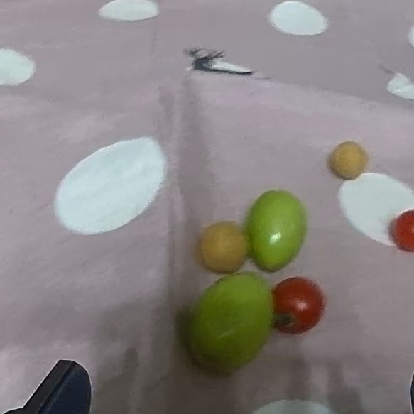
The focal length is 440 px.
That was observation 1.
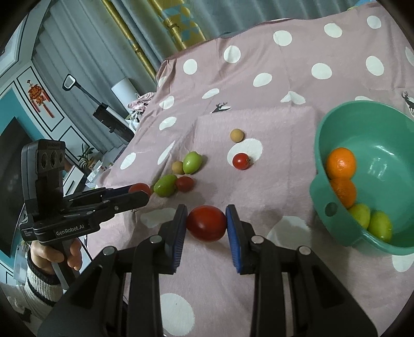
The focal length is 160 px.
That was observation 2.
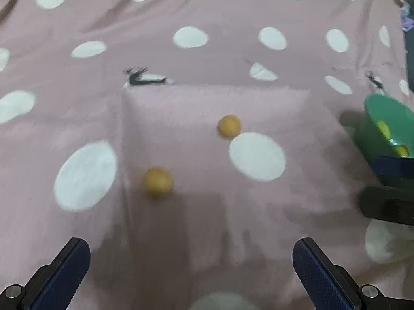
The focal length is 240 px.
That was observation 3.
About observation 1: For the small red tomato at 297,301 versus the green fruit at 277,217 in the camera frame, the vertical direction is down.
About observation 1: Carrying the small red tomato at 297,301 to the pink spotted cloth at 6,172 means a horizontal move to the left in the frame.
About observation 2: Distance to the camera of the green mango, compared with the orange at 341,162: farther.
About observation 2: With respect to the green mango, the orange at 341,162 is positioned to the right in the frame.
